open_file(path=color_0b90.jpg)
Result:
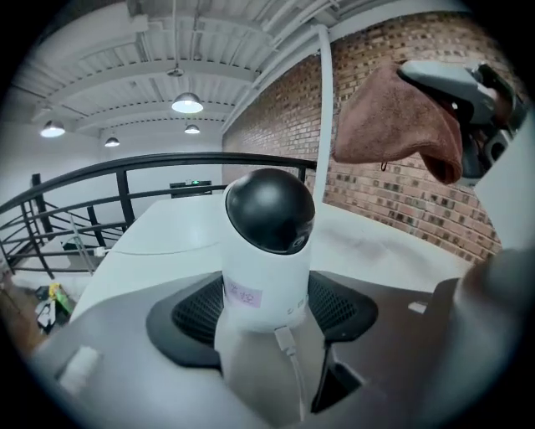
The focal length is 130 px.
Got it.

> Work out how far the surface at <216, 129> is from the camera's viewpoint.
4.73 metres
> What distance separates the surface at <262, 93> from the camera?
1.86 metres
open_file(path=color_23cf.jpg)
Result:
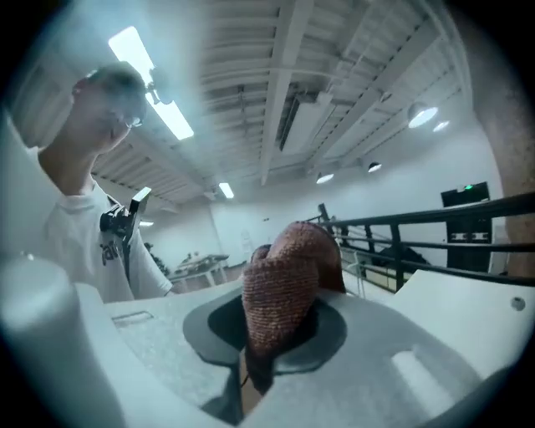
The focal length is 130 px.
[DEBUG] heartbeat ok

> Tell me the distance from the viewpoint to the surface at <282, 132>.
2.38 metres
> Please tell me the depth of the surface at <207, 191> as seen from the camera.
3.42 metres
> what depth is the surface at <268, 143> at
2.25 metres
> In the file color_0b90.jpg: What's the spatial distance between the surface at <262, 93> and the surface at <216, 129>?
3.80 metres
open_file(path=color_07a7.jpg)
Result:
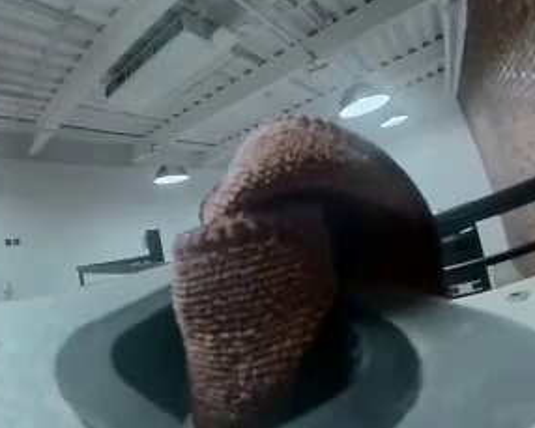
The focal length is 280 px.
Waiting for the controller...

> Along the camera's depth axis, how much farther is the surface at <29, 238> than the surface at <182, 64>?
1.24 metres
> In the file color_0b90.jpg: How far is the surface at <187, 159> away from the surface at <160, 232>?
0.66 metres
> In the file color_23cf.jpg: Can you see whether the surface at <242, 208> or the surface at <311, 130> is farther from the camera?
the surface at <242, 208>
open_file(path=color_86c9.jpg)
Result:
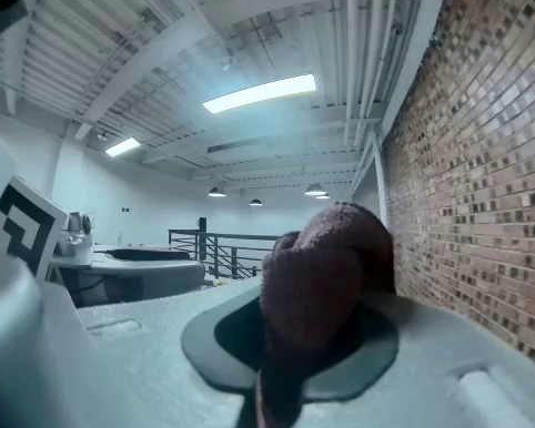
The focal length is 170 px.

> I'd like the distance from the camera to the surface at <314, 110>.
2.23 metres
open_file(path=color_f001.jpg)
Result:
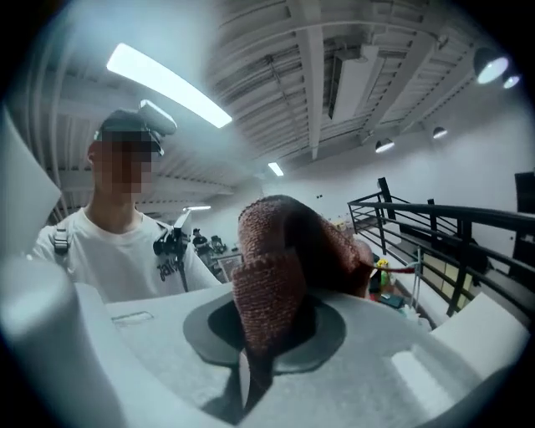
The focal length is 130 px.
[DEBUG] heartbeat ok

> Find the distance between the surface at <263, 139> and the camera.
2.65 metres
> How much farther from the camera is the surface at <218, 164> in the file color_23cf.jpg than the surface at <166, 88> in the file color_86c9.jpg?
1.05 metres
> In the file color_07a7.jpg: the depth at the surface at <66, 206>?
3.96 metres
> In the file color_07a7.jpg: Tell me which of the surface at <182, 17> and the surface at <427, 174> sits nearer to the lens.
the surface at <182, 17>
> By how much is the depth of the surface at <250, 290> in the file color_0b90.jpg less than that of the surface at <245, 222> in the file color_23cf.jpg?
4.53 metres
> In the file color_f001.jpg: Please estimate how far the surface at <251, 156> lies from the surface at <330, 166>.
2.71 metres
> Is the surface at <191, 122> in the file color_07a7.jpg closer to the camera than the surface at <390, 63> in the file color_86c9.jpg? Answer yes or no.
no
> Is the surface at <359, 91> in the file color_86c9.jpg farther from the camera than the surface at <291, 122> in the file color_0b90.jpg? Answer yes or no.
yes
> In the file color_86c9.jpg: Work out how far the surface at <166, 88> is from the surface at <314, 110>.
2.24 metres
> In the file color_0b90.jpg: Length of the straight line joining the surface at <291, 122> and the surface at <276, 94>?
0.68 metres
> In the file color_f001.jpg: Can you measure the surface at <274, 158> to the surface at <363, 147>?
3.16 metres
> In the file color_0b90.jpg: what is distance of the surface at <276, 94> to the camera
1.51 metres
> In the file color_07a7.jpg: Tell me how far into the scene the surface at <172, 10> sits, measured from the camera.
1.84 metres
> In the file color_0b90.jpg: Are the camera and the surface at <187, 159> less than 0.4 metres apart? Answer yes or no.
no
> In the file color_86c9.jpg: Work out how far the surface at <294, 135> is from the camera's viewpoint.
3.16 metres
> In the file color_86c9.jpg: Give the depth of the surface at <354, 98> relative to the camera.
1.79 metres
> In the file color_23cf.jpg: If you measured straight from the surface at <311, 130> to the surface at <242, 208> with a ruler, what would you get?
3.40 metres
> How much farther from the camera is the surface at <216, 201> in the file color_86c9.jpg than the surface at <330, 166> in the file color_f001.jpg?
1.93 metres
